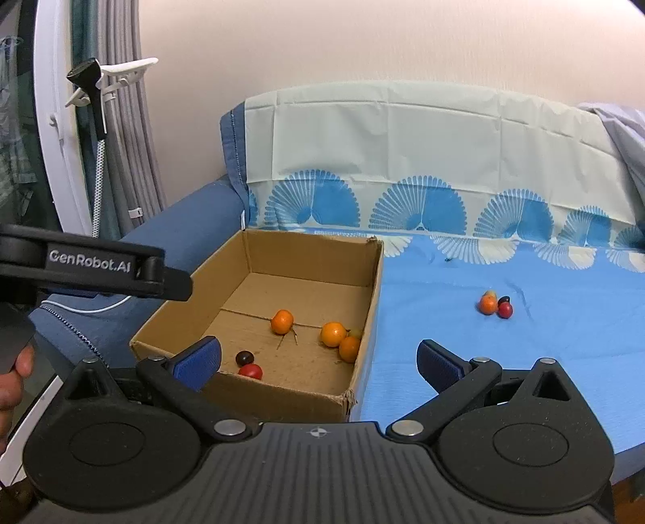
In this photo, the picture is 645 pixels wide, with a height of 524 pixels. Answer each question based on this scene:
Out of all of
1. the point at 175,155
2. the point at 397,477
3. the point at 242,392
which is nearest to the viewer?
the point at 397,477

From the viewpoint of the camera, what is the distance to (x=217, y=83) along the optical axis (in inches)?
33.98

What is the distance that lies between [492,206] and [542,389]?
31.81 inches

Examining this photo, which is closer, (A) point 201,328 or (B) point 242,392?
(B) point 242,392

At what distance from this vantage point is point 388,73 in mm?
759

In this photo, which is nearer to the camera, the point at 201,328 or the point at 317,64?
the point at 201,328

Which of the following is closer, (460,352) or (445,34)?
(460,352)

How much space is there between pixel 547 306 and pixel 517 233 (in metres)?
0.309

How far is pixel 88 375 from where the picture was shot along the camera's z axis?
7.0cm

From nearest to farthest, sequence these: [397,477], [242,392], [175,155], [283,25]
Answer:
1. [397,477]
2. [242,392]
3. [283,25]
4. [175,155]

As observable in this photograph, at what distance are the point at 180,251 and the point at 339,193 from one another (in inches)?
17.38

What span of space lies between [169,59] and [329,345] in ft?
3.725

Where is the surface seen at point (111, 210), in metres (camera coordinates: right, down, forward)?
(-0.700, -0.200, 0.827)

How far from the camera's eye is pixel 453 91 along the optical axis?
0.653 metres

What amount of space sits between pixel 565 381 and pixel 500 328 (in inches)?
19.61

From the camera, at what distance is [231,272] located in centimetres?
56.8

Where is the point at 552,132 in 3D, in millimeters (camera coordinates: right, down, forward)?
(683, -402, 616)

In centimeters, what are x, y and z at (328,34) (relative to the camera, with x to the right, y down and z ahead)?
(2.8, -72.7, 72.5)

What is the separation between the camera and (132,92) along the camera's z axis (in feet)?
2.676

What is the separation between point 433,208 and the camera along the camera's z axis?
2.520 ft

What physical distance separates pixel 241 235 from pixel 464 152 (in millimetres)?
608

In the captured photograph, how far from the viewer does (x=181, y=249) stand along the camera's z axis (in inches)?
21.85

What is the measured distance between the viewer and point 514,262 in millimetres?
653
